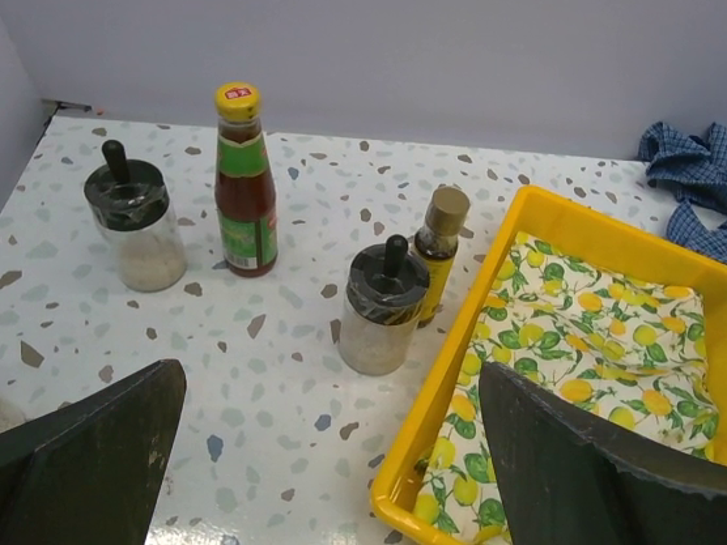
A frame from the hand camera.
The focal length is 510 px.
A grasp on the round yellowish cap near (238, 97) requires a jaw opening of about 3.0 cm.
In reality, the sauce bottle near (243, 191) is 4.5 cm wide.
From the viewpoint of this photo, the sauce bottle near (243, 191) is 41.7 cm away.
